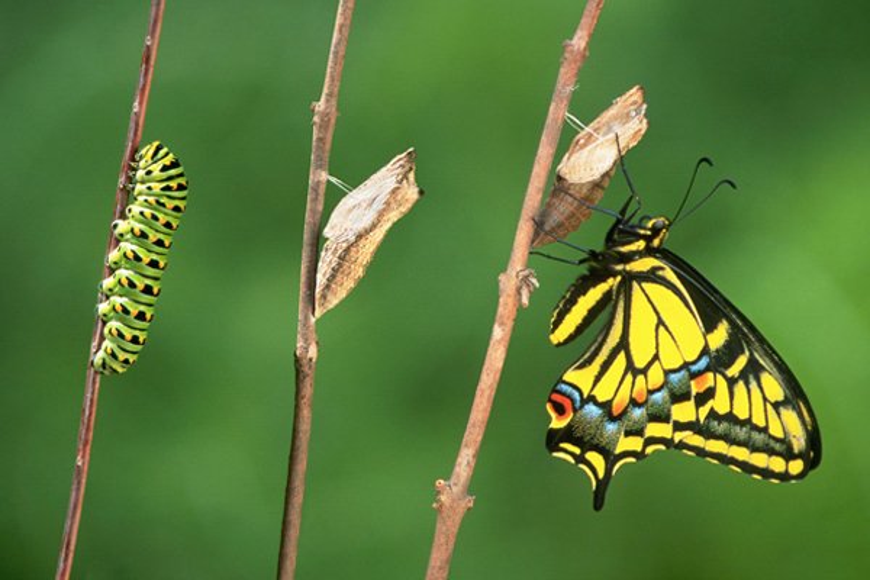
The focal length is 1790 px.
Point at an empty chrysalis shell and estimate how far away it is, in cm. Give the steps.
Position in the image: (363, 228)
Edge pixels: (315, 315), (412, 150)
Size in pixels = √((412 - 315)² + (315 - 150)²) = 191 px
Physical size ≈ 2.7 cm
Distance = focal length · physical size / size in pixels = 1790 · 2.7 / 191 = 25.3 cm
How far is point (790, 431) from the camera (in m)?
0.326
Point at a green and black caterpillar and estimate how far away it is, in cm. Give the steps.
Position in the image: (139, 254)
Edge pixels: (108, 373), (166, 150)
Size in pixels = √((166 - 108)² + (373 - 150)²) = 230 px
Physical size ≈ 3.6 cm
Distance = focal length · physical size / size in pixels = 1790 · 3.6 / 230 = 28.0 cm
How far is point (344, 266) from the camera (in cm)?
25.5
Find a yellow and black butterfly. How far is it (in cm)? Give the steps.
Position in the image: (669, 369)
Edge pixels: (573, 284), (796, 479)
Size in pixels = √((796 - 573)² + (479 - 284)²) = 296 px
Physical size ≈ 5.5 cm
Distance = focal length · physical size / size in pixels = 1790 · 5.5 / 296 = 33.3 cm
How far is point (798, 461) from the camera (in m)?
0.324
